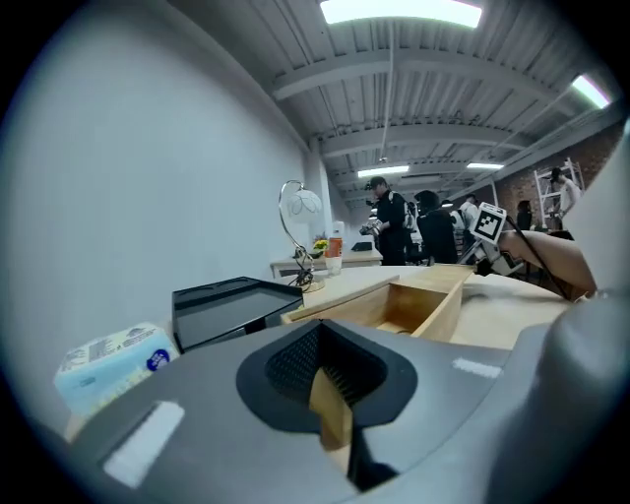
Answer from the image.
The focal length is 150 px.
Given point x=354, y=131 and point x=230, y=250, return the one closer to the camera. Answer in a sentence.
Comparing how far point x=354, y=131 and point x=230, y=250 are from the camera, the nearer is point x=230, y=250.

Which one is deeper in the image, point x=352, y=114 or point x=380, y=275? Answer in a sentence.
Comparing point x=352, y=114 and point x=380, y=275, the more distant object is point x=352, y=114.

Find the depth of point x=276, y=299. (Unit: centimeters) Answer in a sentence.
The distance between the lens and point x=276, y=299 is 28.3 cm.

